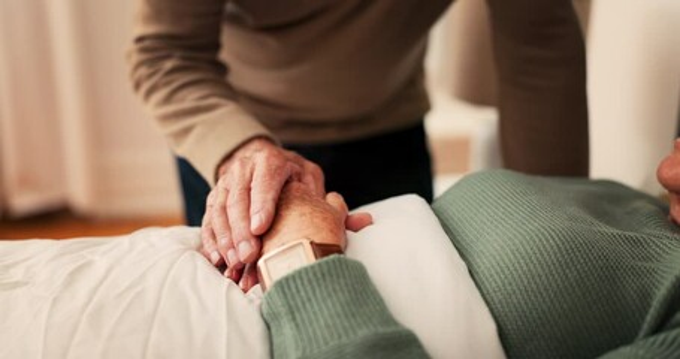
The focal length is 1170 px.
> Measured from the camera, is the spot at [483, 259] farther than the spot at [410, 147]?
No.
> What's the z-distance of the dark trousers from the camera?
172.4 cm.
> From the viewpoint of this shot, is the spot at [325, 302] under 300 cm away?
Yes.
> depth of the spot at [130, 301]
102.9 cm.
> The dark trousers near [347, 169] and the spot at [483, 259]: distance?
64.9 cm.
